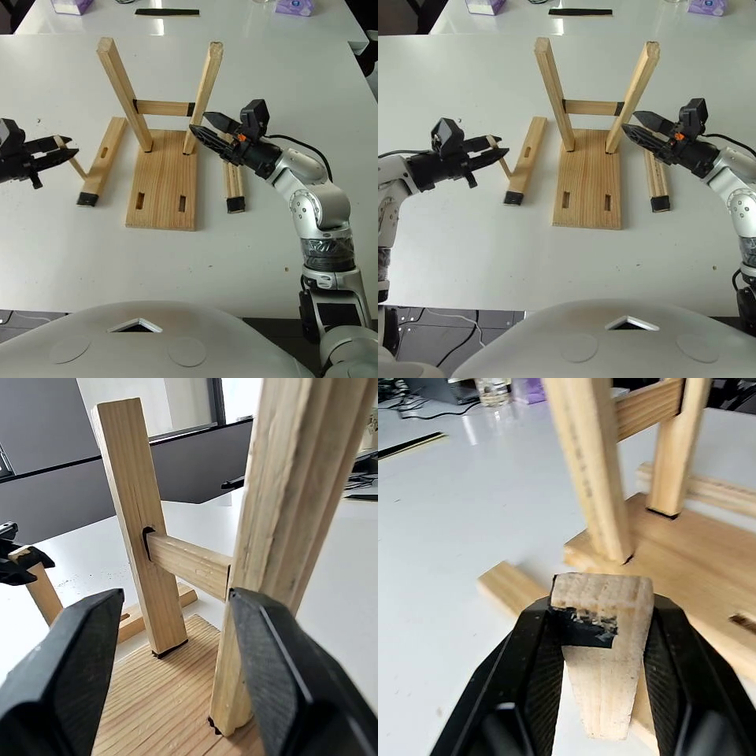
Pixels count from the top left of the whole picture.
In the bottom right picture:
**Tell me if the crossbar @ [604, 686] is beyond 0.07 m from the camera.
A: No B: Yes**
B

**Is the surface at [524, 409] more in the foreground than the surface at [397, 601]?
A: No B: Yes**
A

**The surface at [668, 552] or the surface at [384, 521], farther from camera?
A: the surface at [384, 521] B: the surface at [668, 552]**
A

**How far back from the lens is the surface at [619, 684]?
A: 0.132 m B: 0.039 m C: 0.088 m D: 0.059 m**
C

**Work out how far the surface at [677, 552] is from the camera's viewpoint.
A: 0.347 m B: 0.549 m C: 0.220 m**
C

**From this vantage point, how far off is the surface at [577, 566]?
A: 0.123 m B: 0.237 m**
B

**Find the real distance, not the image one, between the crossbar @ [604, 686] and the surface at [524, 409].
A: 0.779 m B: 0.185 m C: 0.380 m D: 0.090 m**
A

